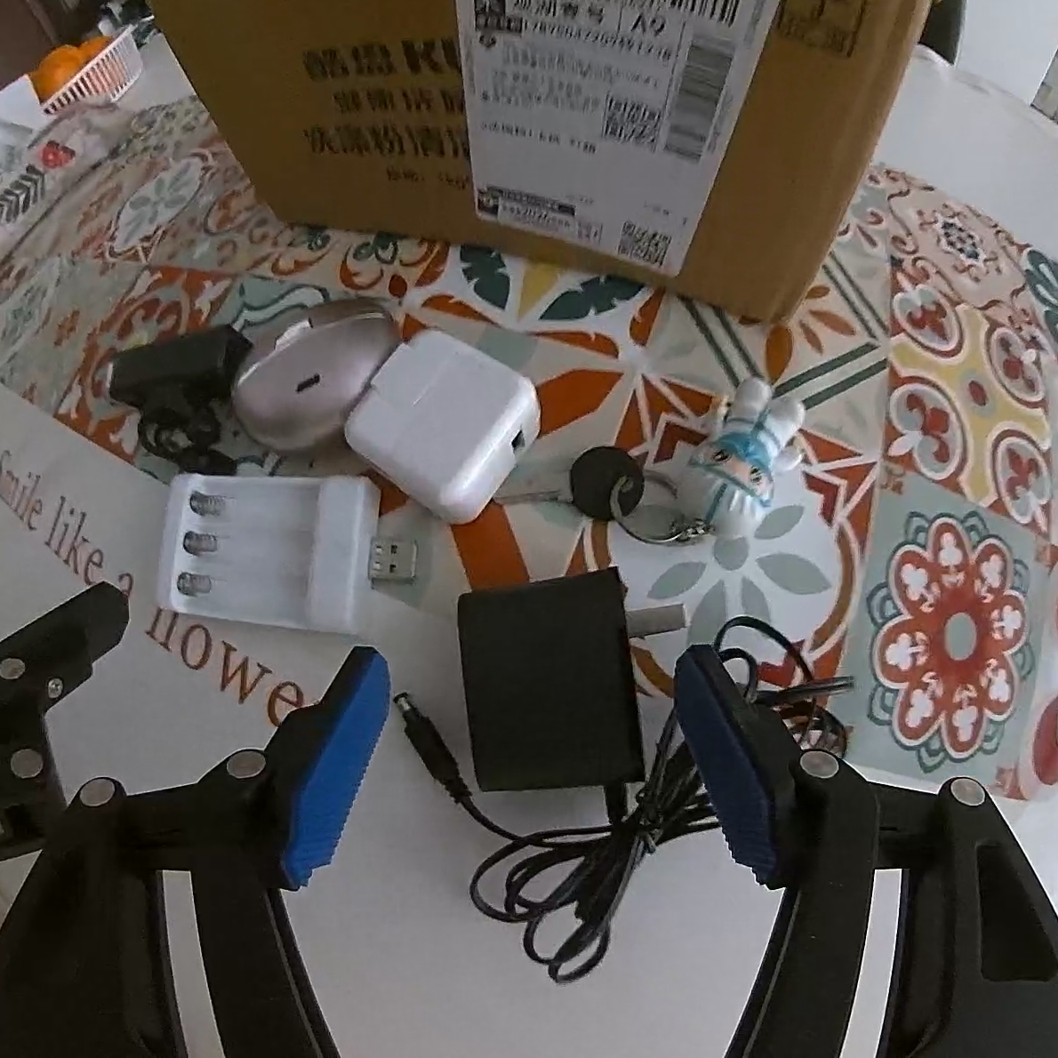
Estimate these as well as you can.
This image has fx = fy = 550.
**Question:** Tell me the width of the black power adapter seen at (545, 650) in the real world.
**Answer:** 4 cm

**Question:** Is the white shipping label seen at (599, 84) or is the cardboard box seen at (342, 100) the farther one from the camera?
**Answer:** the cardboard box

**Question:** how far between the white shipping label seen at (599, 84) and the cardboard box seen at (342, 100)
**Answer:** 9 cm

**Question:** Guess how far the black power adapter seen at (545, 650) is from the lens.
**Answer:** 13 cm

